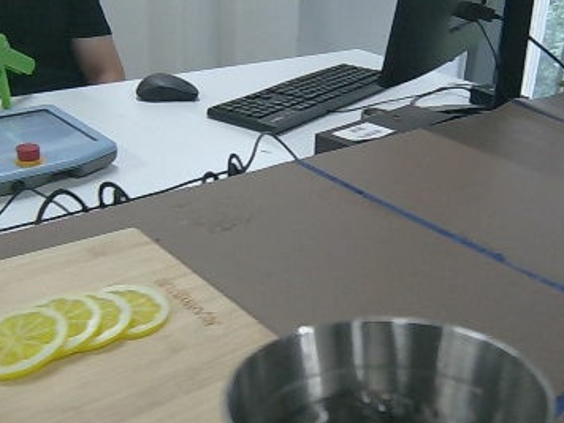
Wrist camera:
Please compare the point at <243, 301> and the point at <501, 108> and say which is nearer to the camera.
Answer:
Should be the point at <243, 301>.
Compute the depth of the point at <520, 119> in camera coordinates.
Answer:
I'd estimate 96.9 cm.
How far do you reckon the point at <501, 108> is from the point at <520, 119>?
Answer:
I'd say 4.3 cm.
